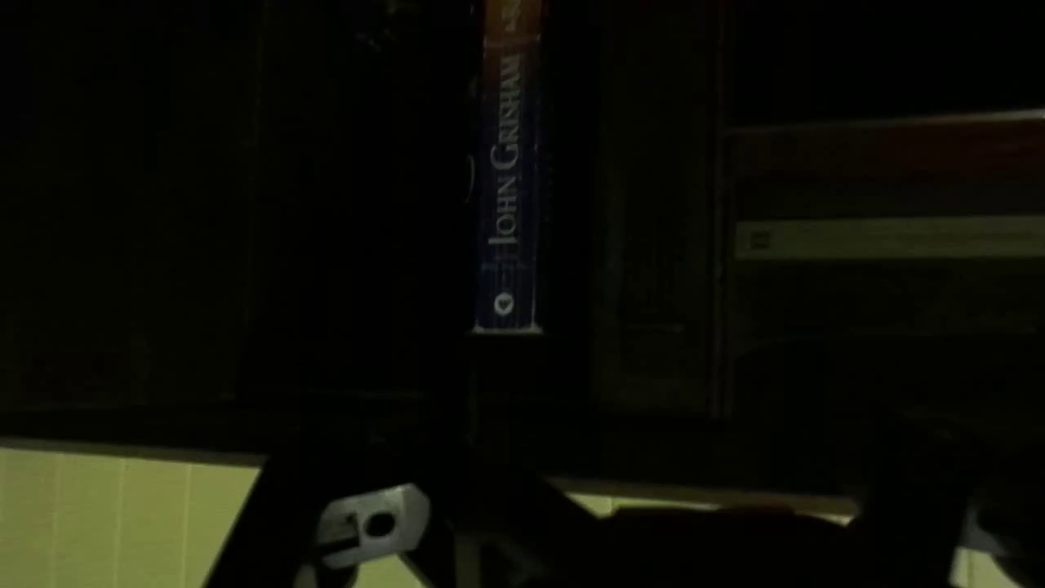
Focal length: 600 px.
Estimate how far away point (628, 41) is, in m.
0.219
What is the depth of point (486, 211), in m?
0.239
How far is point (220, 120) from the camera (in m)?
0.267
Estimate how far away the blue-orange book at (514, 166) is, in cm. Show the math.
Physical size ≈ 2.7 cm
Endpoints: (478, 166), (542, 167)
Apparent size = √((542 - 478)² + (167 - 166)²) = 64 px
Depth = focal length × physical size / apparent size = 600 × 2.7 / 64 = 25.3 cm
